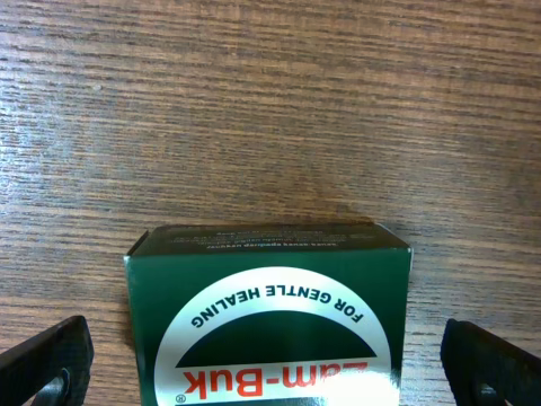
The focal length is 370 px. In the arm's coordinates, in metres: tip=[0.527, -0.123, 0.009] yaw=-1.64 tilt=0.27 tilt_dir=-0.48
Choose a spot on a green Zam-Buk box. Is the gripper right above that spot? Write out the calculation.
Green Zam-Buk box: at (268, 303)
Where the gripper would land: (275, 335)
Gap right in the picture ~ -0.003 m
Gap up in the picture ~ 0.015 m
Picture right, in the arm's axes = (cos(yaw), sin(yaw)) = (cos(-1.64), sin(-1.64)) = (-0.069, -0.998)
Picture up, in the arm's axes = (-sin(yaw), cos(yaw)) = (0.998, -0.069)
Move = gap right * picture right + gap up * picture up = -0.003 * (-0.069, -0.998) + 0.015 * (0.998, -0.069) = (0.015, 0.002) m
Goal = tip + move = (0.527, -0.123) + (0.015, 0.002) = (0.542, -0.121) m
Distance to move = sqrt(0.015**2 + 0.002**2) = 0.015 m
Lined up (within 0.02 m)? 0.015 < 0.02, so yes
